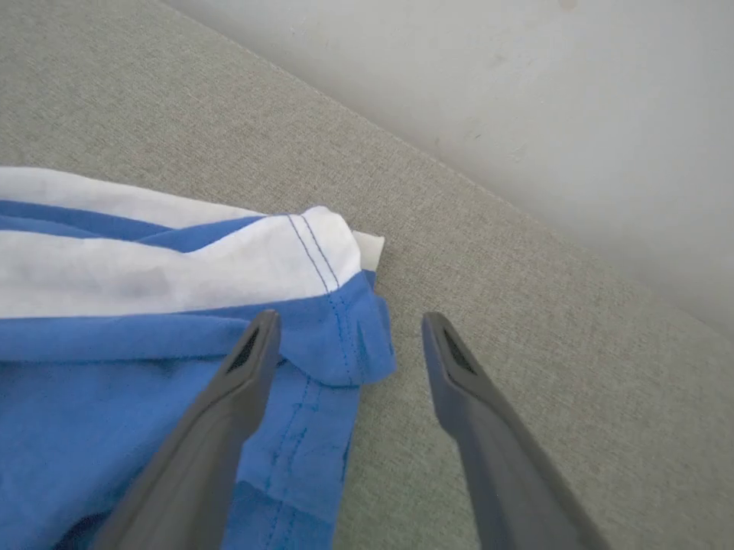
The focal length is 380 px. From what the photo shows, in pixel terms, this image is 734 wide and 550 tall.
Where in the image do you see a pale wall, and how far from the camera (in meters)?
(552, 92), 0.240 meters

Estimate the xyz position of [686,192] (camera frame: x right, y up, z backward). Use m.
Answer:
(0.206, 0.053, -0.246)

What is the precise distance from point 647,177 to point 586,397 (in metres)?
0.169

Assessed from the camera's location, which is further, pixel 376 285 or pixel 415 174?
pixel 415 174

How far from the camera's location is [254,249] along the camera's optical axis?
0.142 m

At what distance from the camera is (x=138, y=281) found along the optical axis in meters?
0.122

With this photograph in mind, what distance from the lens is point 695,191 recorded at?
0.242 meters

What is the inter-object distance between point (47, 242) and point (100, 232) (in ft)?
0.095

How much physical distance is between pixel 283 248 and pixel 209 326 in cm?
3.9

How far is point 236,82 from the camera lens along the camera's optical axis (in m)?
0.210

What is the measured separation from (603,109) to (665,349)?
0.473 ft

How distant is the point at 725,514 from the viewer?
0.162 meters

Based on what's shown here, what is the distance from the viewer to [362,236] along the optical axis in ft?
0.546

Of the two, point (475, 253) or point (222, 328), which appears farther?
point (475, 253)

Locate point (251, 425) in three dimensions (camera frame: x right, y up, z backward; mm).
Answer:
(-25, -33, -81)

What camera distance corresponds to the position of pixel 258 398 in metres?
0.084

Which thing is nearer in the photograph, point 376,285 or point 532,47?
point 376,285

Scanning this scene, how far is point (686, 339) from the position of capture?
0.653 feet
